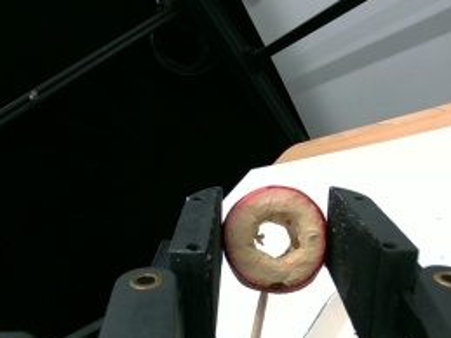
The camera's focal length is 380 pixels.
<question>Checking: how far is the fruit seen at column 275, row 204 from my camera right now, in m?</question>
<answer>Its depth is about 0.083 m.</answer>
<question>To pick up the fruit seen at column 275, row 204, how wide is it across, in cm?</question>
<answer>My estimate is 2.2 cm.</answer>
